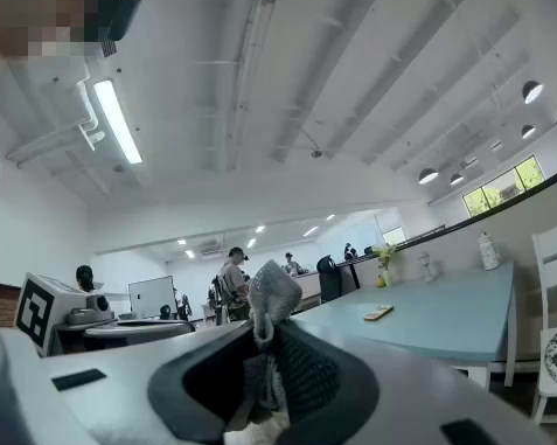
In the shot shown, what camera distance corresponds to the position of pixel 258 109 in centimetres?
256.4

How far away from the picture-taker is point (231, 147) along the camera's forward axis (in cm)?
285.7

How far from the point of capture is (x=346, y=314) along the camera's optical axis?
89.1 cm

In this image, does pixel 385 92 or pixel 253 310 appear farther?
pixel 385 92

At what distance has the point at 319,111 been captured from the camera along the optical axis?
3.021 metres

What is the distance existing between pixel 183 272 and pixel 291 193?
3.927 metres

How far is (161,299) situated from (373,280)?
4.062 m

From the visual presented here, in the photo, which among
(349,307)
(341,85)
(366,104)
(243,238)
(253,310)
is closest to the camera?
(253,310)

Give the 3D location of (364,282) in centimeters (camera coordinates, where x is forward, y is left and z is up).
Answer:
(150.6, -80.7, -54.6)

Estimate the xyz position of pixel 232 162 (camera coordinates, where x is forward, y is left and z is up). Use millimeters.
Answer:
(3247, 866, 1150)

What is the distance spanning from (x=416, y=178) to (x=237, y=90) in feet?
21.673

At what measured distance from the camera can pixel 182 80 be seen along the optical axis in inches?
66.36

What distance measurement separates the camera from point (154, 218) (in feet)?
8.922

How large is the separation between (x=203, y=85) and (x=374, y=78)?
293.3 centimetres

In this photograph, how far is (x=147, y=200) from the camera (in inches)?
109.54

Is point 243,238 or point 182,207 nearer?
point 182,207

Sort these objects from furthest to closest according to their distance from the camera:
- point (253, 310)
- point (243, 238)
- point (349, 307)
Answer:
point (243, 238) → point (349, 307) → point (253, 310)

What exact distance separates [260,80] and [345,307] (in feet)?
9.363

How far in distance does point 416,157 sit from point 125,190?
24.693ft

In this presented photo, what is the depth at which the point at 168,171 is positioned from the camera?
9.703ft

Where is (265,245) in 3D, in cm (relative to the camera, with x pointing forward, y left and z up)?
(490.6, 35.9, -65.8)

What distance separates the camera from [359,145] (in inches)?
167.47
